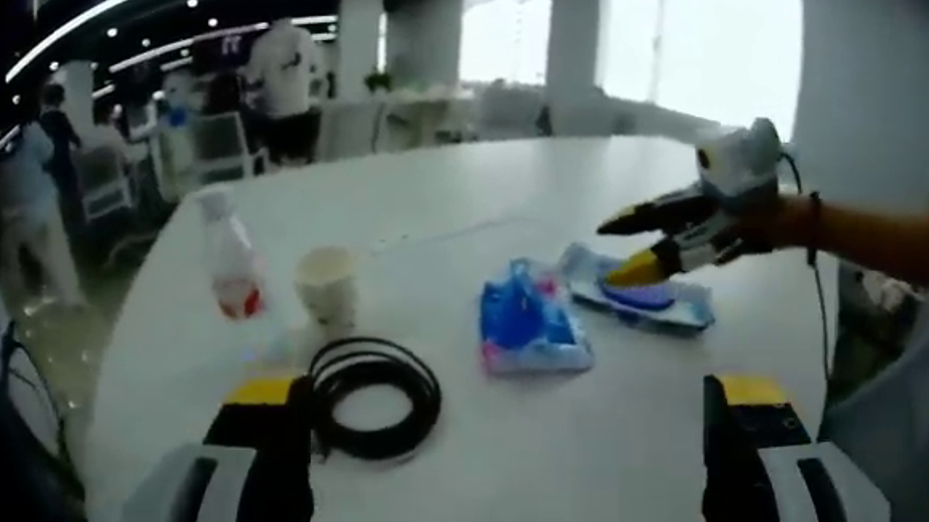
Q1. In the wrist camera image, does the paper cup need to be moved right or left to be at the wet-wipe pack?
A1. right

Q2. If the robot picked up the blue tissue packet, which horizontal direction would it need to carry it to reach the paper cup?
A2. left

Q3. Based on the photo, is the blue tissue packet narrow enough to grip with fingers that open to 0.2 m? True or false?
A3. True

